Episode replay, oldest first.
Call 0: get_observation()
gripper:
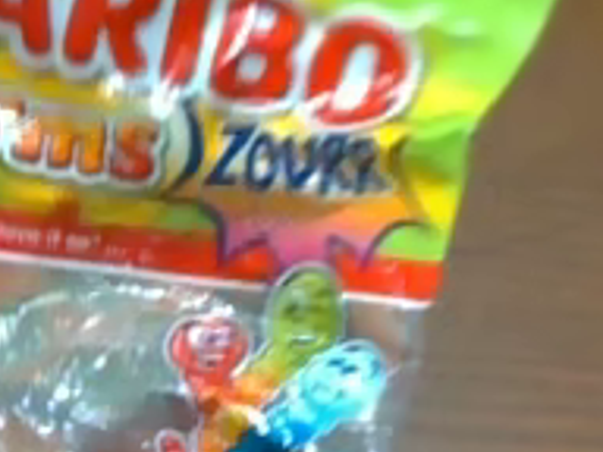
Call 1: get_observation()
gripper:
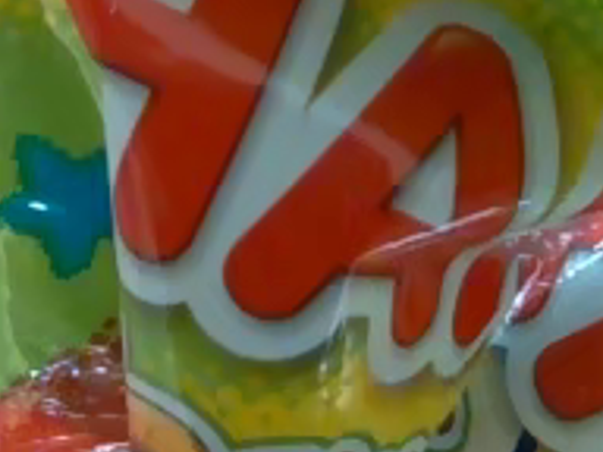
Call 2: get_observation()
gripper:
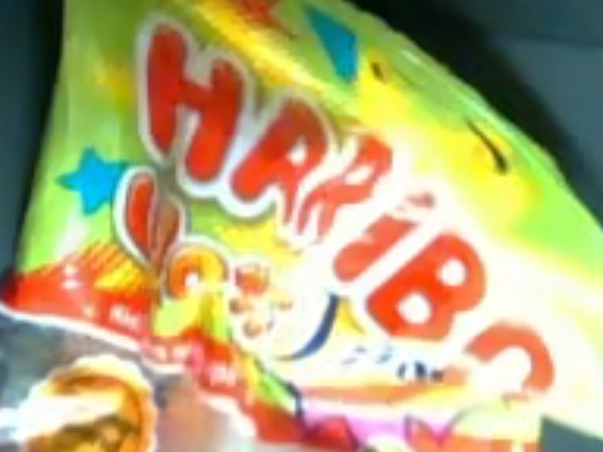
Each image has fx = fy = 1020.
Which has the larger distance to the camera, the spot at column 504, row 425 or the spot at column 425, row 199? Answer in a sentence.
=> Of the spot at column 504, row 425 and the spot at column 425, row 199, the one farther from the camera is the spot at column 504, row 425.
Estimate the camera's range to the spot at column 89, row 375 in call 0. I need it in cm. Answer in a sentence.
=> Relative to the camera, the spot at column 89, row 375 in call 0 sits at a depth of 19.6 centimeters.
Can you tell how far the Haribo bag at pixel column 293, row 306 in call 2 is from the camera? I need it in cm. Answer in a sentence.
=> Seen from the camera, the Haribo bag at pixel column 293, row 306 in call 2 lies at a depth of 17.7 centimeters.
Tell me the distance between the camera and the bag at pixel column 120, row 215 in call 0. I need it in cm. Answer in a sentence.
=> Seen from the camera, the bag at pixel column 120, row 215 in call 0 lies at a depth of 19.2 centimeters.
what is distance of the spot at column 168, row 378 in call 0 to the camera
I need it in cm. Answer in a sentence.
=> The spot at column 168, row 378 in call 0 sits 20.0 centimeters from the camera.
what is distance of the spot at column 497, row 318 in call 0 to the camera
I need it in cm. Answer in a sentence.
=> The z-distance from the camera to the spot at column 497, row 318 in call 0 is 23.5 centimeters.
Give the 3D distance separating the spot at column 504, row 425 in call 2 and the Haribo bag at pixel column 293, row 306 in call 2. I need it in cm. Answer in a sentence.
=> Between the spot at column 504, row 425 in call 2 and the Haribo bag at pixel column 293, row 306 in call 2, the distance is 6.0 centimeters.
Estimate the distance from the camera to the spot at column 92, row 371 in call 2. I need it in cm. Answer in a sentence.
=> The image puts the spot at column 92, row 371 in call 2 at a depth of 17.7 centimeters.
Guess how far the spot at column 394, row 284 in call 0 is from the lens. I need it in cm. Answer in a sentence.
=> Along the camera's viewing axis, the spot at column 394, row 284 in call 0 is 20.7 centimeters out.
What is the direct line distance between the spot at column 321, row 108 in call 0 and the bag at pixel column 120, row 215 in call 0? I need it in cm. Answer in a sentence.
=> The actual distance between the spot at column 321, row 108 in call 0 and the bag at pixel column 120, row 215 in call 0 is close to 4.3 centimeters.
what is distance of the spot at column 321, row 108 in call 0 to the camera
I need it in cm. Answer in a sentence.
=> The depth at the spot at column 321, row 108 in call 0 is 19.6 centimeters.
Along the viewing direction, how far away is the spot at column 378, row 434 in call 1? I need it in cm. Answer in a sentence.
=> The image puts the spot at column 378, row 434 in call 1 at a depth of 7.2 centimeters.
